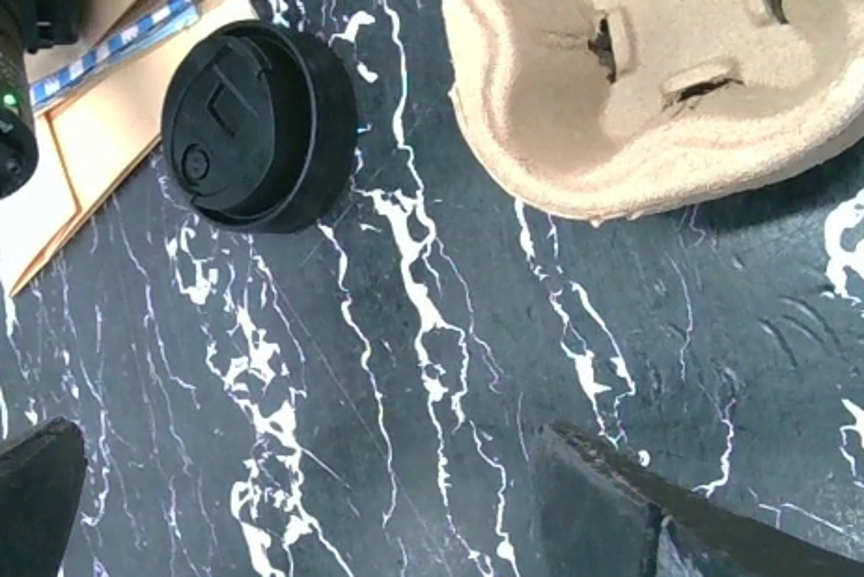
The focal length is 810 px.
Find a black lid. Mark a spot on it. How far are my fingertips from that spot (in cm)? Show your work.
Where the fingertips would meet: pixel (300, 436), depth ~ 14.9 cm
Black lid: pixel (262, 107), depth ~ 31.8 cm
Ahead = object depth - fingertip depth = 31.8 - 14.9 = 16.9 cm
Right of the fingertips ~ -2.4 cm
Down from the fingertips ~ -10.9 cm
Straight-line distance = sqrt(ahead**2 + right**2 + down**2) = sqrt(16.9**2 + (-2.4)**2 + (-10.9)**2) = 20.3 cm
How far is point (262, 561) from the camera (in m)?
0.407
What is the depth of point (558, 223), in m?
0.288
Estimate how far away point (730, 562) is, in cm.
8.0
